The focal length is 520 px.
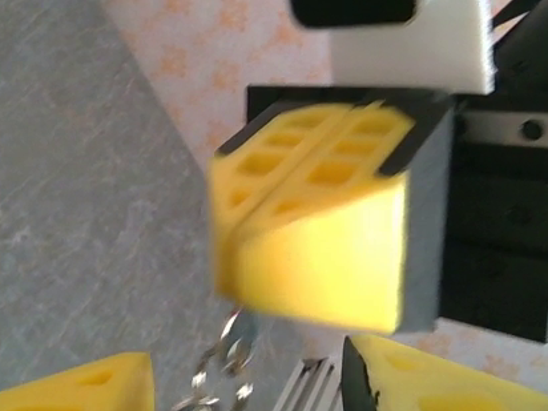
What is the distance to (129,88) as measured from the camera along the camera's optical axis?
733 mm

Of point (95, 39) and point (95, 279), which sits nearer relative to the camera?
point (95, 279)

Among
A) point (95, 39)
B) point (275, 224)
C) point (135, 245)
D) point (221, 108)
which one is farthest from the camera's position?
point (221, 108)

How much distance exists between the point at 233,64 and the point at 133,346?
441mm

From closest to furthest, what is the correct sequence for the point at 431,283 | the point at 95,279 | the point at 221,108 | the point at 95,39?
the point at 431,283 → the point at 95,279 → the point at 95,39 → the point at 221,108

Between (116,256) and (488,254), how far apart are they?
0.475 m

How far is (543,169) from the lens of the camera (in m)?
0.150

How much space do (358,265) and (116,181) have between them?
55.3 centimetres

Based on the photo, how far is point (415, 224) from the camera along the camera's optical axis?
11.7 centimetres

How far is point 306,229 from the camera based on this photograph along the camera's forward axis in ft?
0.334

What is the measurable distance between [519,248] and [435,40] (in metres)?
0.065

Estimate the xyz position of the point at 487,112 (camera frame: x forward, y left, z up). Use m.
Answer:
(0.155, -0.062, 0.027)

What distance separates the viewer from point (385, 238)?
0.107 metres

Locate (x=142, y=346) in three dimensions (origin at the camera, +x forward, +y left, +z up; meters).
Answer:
(0.541, 0.135, -0.145)

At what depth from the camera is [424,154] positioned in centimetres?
11.9

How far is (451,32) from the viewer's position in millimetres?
156

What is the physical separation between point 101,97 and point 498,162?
1.981 ft

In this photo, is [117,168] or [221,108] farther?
[221,108]

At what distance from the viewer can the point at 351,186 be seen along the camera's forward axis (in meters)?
0.108

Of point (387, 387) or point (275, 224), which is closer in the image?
point (387, 387)

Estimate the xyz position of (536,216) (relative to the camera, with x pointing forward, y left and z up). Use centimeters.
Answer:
(14.7, -7.1, -0.3)

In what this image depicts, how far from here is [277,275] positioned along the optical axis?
0.103 metres
